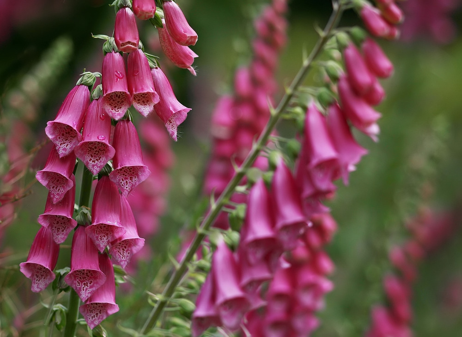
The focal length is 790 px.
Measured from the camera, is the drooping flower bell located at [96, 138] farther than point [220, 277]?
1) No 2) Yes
1
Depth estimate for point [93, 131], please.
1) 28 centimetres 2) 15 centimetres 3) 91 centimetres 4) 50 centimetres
4
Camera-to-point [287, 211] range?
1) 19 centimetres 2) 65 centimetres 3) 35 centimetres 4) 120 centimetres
2
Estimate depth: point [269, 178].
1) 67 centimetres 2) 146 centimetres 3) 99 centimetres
1
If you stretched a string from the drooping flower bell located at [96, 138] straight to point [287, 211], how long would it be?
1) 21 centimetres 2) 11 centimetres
1
